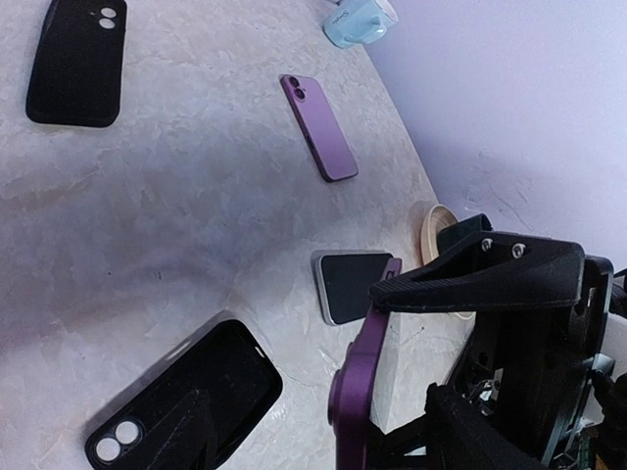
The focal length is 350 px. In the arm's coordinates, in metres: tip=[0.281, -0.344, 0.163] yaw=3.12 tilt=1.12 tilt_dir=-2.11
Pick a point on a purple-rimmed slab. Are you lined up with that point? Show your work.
Purple-rimmed slab: at (352, 412)
Going straight down, the gripper lands at: (319, 406)
Gap right in the picture: about -0.005 m (measured in the arm's xy plane; from this camera angle, the point appears right of the landing spot)
Gap up in the picture: about -0.001 m
Picture right, in the arm's axes = (cos(yaw), sin(yaw)) = (cos(3.12), sin(3.12)) = (-1.000, 0.022)
Picture up, in the arm's axes = (-sin(yaw), cos(yaw)) = (-0.022, -1.000)
Move = gap right * picture right + gap up * picture up = -0.005 * (-1.000, 0.022) + (-0.001) * (-0.022, -1.000) = (0.005, 0.001) m
Goal = tip + move = (0.281, -0.344) + (0.005, 0.001) = (0.286, -0.343) m
Length of the move = sqrt(0.005^2 + 0.001^2) = 0.005 m
Lined up (within 0.02 m)? 0.005 < 0.02, so yes
